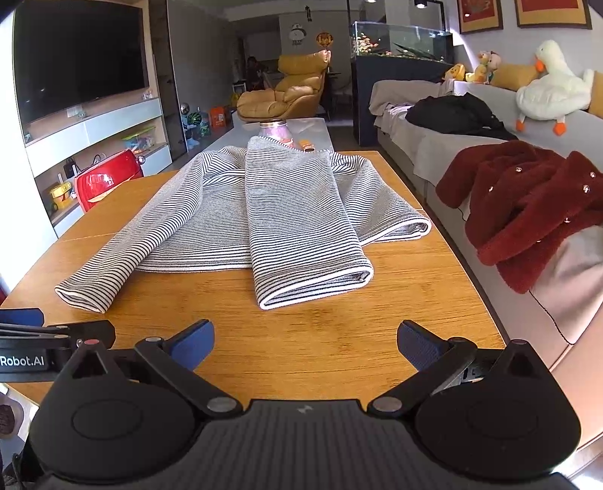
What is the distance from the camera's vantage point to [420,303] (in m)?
0.205

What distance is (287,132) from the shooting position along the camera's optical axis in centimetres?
86.2

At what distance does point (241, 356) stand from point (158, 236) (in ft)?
0.592

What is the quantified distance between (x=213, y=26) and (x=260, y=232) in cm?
530.7

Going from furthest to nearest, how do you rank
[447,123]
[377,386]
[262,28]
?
[262,28], [447,123], [377,386]

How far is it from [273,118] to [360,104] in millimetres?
795

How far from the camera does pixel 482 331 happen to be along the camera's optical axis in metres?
0.173

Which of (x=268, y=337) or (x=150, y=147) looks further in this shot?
(x=150, y=147)

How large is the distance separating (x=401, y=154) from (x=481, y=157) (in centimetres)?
99.7

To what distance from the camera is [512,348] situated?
6.9cm

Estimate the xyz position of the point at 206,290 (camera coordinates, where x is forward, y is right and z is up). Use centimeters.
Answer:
(23.6, -8.6, -2.9)

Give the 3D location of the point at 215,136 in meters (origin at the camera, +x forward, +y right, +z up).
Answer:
(3.628, -1.268, 1.719)

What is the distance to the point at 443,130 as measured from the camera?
3.830 feet

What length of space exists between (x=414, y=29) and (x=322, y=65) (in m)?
1.015

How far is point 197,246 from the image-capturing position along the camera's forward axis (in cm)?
28.1

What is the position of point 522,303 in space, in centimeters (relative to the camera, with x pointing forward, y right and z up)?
(56.0, 56.0, -12.2)

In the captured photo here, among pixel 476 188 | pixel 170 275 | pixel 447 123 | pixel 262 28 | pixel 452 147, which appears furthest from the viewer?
pixel 262 28

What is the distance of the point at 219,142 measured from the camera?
4.348 ft

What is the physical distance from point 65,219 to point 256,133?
4.328ft

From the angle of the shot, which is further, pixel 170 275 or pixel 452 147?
pixel 452 147

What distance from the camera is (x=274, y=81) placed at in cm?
432.2

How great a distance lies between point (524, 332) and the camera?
1.806 feet

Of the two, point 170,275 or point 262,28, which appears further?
point 262,28
